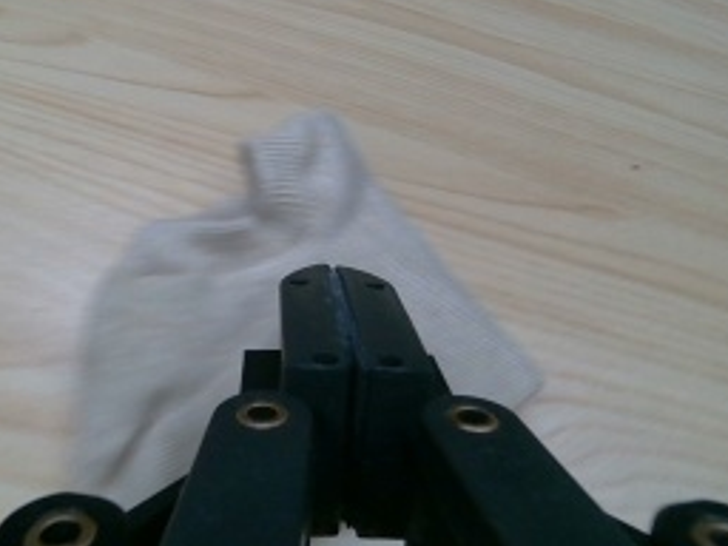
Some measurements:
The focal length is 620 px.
1. I'd like to know which is nearer the camera: the spot at pixel (536, 9) or the spot at pixel (712, 331). Reply in plain English.
Between the spot at pixel (712, 331) and the spot at pixel (536, 9), the nearer to the camera turns out to be the spot at pixel (712, 331).
2. Which object, the spot at pixel (584, 194) or the spot at pixel (1, 234), has more distance to the camera? Reply in plain English.
Looking at the spot at pixel (584, 194) and the spot at pixel (1, 234), the one further back is the spot at pixel (584, 194).
3. Judging from the image, how far is the spot at pixel (425, 277) from the spot at pixel (314, 4) (centimeters)? Reply in plain English.
The distance of the spot at pixel (425, 277) from the spot at pixel (314, 4) is about 12.3 cm.
4. Report the depth value at the spot at pixel (314, 4). (Unit: centimeters) Reply in plain English.
The depth of the spot at pixel (314, 4) is 23.1 cm.
5. What's the camera depth reading for the spot at pixel (425, 277) (centimeters)? Reply in plain English.
The spot at pixel (425, 277) sits 16.8 cm from the camera.
6. Need depth of the spot at pixel (456, 524) from the camera. (Unit: centimeters) Reply in plain English.
The spot at pixel (456, 524) lies at roughly 6.3 cm from the camera.
